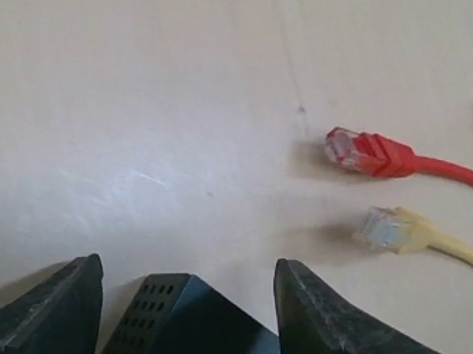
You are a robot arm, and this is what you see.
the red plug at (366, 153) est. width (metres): 0.014
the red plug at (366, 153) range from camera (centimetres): 19.6
